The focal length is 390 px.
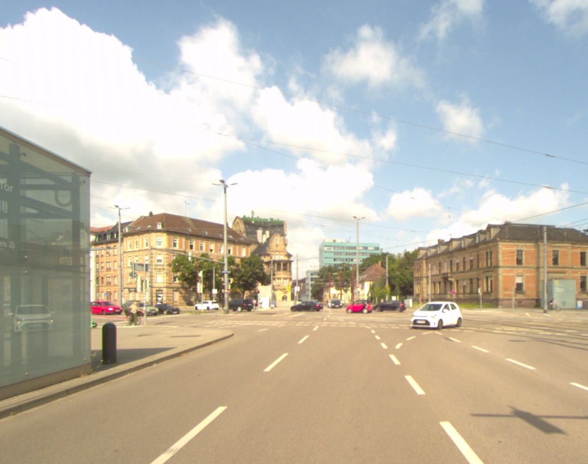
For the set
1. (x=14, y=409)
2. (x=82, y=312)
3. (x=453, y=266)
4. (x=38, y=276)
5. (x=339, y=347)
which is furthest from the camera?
(x=453, y=266)

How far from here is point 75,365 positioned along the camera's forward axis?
8.16 metres

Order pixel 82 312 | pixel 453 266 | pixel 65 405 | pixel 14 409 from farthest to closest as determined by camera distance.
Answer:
pixel 453 266 → pixel 82 312 → pixel 65 405 → pixel 14 409

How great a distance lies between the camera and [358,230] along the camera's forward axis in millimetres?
60060

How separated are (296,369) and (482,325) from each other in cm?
1564

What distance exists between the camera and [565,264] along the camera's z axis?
2158 inches

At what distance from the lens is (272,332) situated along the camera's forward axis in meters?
20.3

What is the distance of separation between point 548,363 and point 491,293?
182 ft

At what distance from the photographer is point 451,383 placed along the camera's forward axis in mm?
6841

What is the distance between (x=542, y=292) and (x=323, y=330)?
1981 inches

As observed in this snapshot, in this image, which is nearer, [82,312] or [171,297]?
[82,312]

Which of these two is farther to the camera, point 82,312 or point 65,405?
point 82,312

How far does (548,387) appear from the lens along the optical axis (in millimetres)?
6288

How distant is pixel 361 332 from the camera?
18.8m

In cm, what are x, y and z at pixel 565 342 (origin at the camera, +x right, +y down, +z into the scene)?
(1013, 400, 1256)

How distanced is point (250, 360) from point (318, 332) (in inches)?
353

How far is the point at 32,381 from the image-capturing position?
7.06 metres

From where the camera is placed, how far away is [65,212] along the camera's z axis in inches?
332

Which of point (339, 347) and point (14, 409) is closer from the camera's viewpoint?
point (14, 409)

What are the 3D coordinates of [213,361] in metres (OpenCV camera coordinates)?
(-2.19, 3.71, 11.22)

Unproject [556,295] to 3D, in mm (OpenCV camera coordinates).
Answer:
(32043, 7311, 42176)

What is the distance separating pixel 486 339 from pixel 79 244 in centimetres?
1369

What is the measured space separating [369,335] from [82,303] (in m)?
11.2
